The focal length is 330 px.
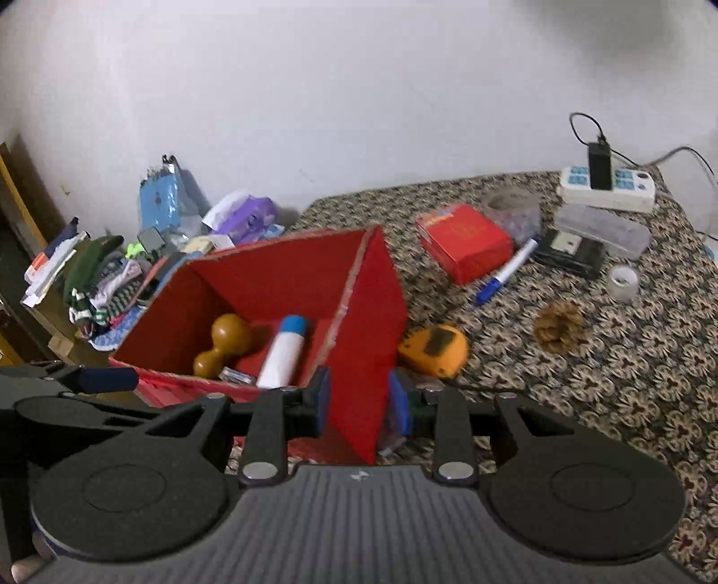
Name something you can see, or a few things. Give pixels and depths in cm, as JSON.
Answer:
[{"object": "orange tape measure", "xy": [433, 351], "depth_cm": 31.9}, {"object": "power strip", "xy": [625, 196], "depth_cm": 36.9}, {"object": "pine cone", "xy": [559, 328], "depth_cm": 26.9}, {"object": "tape roll", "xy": [623, 283], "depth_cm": 29.1}, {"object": "blue cap", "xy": [294, 324], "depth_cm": 41.3}, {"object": "open red cardboard box", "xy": [364, 315], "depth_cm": 27.1}]

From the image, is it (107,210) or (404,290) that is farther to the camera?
(107,210)

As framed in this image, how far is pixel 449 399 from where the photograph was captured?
0.087 m

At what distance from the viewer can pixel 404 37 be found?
47.6 centimetres

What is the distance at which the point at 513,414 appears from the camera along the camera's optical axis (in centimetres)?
7.4

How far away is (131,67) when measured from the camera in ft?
2.130

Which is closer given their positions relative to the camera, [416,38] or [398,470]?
[398,470]

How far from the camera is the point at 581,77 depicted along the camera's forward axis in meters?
0.403

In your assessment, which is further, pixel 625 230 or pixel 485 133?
pixel 485 133

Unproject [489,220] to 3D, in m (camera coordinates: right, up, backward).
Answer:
(0.171, 0.095, -0.415)

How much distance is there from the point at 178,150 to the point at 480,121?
822 mm

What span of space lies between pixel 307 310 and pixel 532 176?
1.565 feet

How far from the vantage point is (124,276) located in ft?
2.445

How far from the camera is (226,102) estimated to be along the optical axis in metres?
0.678

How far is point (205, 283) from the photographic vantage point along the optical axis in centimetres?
45.3

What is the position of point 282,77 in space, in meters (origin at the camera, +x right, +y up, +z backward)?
(-0.167, 0.461, -0.600)

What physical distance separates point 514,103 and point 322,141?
0.411 meters

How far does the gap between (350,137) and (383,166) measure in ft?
0.314
